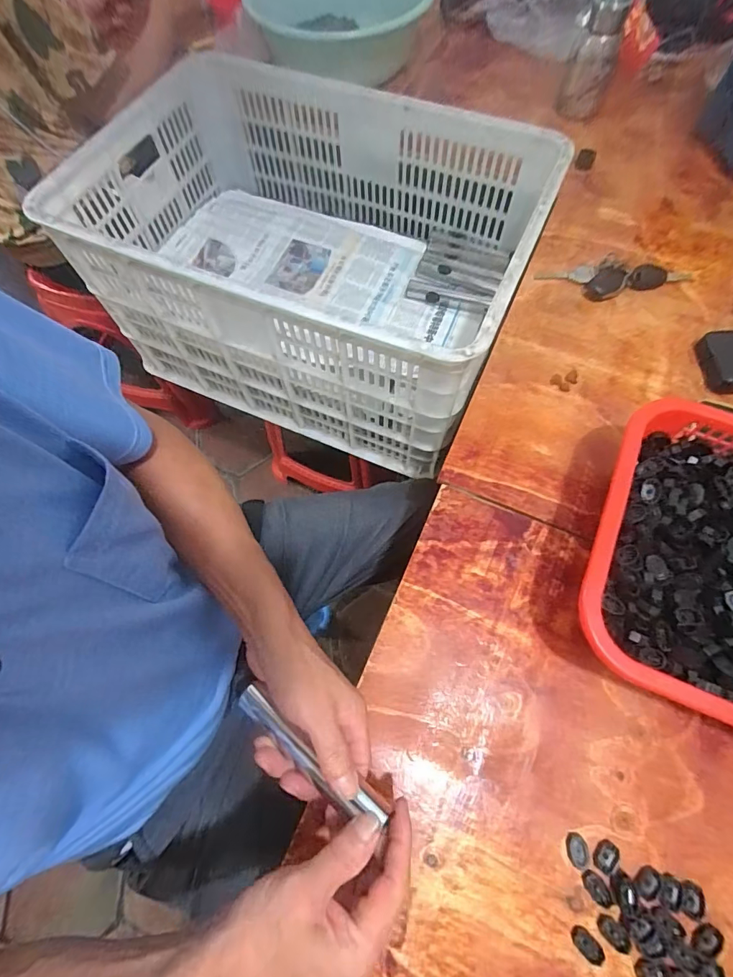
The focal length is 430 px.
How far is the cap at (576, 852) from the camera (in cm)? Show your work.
Opposite edges: (572, 832), (583, 871)
Actual span: about 3.2 cm
Apparent span = sqrt((583 - 572)^2 + (871 - 832)^2) = 41 px
Distance = focal length * actual span / apparent span = 430 * 3.2 / 41 = 33.6 cm
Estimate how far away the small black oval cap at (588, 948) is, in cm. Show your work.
Opposite edges: (572, 929), (603, 963)
Actual span: about 3.4 cm
Apparent span = sqrt((603 - 572)^2 + (963 - 929)^2) = 46 px
Distance = focal length * actual span / apparent span = 430 * 3.4 / 46 = 31.8 cm
